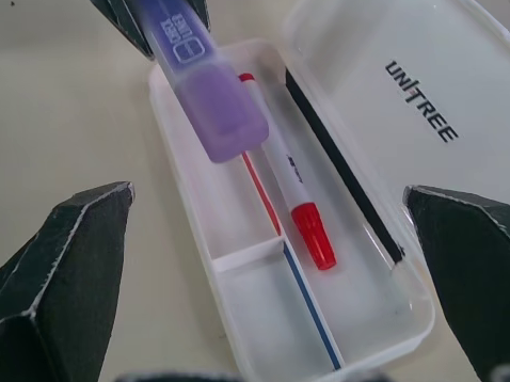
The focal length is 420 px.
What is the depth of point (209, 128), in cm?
15.3
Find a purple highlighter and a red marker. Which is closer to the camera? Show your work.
Purple highlighter: at (229, 124), depth ~ 15.2 cm
Red marker: at (303, 209), depth ~ 20.6 cm
Comparison: 15.2 < 20.6
Closer to the camera: purple highlighter
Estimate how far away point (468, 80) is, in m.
0.186
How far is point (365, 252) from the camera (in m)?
0.204
